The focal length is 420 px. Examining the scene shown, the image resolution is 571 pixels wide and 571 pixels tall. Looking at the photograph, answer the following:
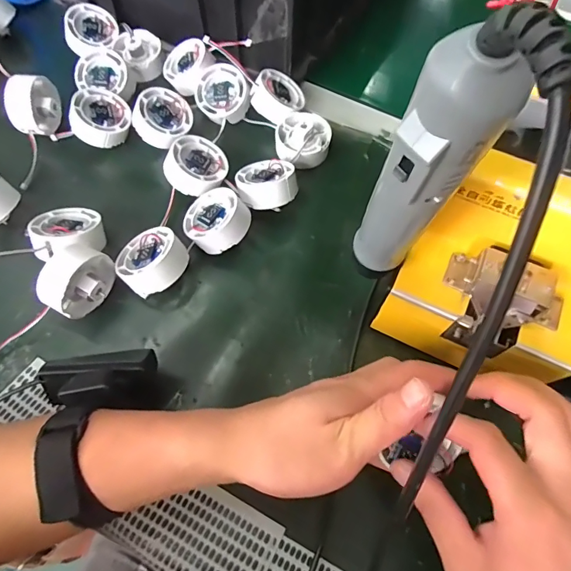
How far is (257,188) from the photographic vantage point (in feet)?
1.203

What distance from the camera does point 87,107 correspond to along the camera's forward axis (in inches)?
15.94

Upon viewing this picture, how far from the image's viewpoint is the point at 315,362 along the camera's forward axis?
33.5 cm

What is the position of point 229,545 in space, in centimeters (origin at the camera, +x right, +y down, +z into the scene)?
(-3.6, 16.6, 27.7)

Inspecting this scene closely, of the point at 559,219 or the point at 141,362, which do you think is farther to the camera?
the point at 141,362

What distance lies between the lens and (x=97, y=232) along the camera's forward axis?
13.96 inches

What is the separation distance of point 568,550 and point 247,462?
0.499 feet

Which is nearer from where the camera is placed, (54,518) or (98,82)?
(54,518)

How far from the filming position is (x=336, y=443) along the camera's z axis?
21.5 centimetres

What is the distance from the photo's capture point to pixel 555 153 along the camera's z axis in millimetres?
95

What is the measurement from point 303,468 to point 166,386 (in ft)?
0.443

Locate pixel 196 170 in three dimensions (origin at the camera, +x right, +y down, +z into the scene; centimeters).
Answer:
(-8.1, -10.5, 37.6)

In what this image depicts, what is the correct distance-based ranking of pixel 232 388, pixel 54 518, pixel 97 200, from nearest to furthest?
pixel 54 518 → pixel 232 388 → pixel 97 200

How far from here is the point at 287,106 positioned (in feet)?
1.369

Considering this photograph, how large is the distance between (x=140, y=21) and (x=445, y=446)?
0.554m

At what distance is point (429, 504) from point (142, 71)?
48.4 centimetres

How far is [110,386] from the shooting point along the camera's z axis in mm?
272

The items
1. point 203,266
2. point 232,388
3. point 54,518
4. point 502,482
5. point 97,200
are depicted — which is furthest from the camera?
point 97,200

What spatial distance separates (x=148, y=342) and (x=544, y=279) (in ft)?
0.934

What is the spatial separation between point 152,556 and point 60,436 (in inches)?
4.09

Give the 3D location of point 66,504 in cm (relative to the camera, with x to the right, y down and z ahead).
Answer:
(-11.5, 11.5, 22.8)

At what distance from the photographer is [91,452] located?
235 mm

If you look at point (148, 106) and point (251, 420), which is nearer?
point (251, 420)
